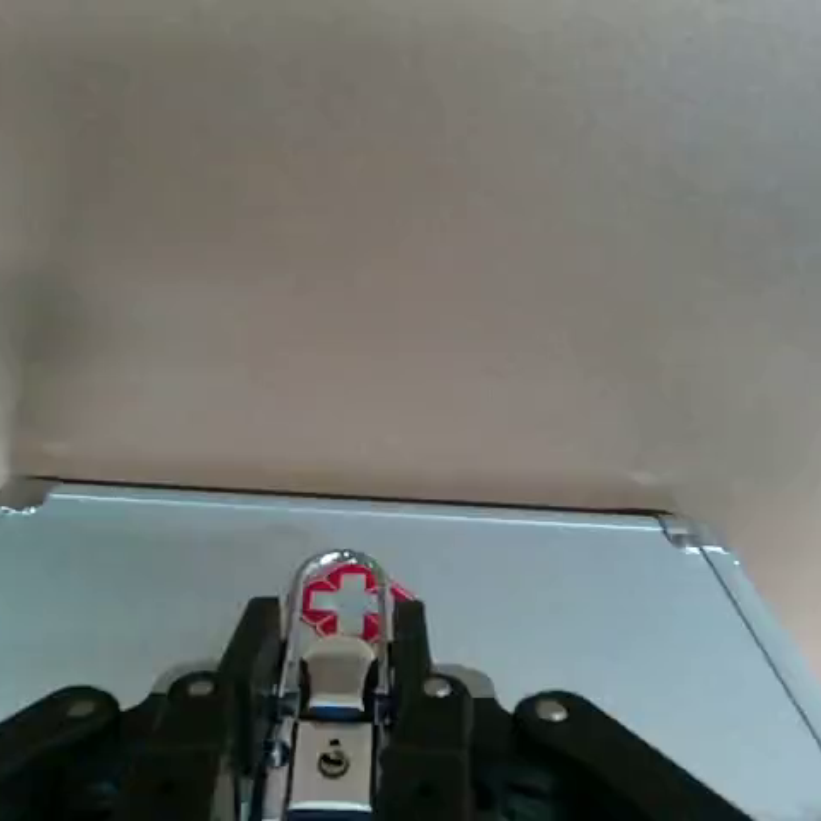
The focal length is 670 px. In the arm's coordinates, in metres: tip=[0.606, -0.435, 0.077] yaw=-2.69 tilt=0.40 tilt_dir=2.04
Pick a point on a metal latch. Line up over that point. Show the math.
Metal latch: at (332, 683)
Spot straight below the gripper: (339, 635)
Error right in the picture ≈ -0.001 m
Error up in the picture ≈ -0.002 m
Picture right, in the arm's axes = (cos(yaw), sin(yaw)) = (cos(-2.69), sin(-2.69)) = (-0.900, -0.436)
Picture up, in the arm's axes = (-sin(yaw), cos(yaw)) = (0.436, -0.900)
Move = error right × picture right + error up × picture up = -0.001 × (-0.900, -0.436) + (-0.002) × (0.436, -0.900) = (0.000, 0.002) m
Target = tip + move = (0.606, -0.435) + (0.000, 0.002) = (0.606, -0.433) m
Distance to move = √(0.000² + 0.002²) = 0.002 m
Lined up before moving (within 0.02 m)? 0.002 < 0.02, so yes
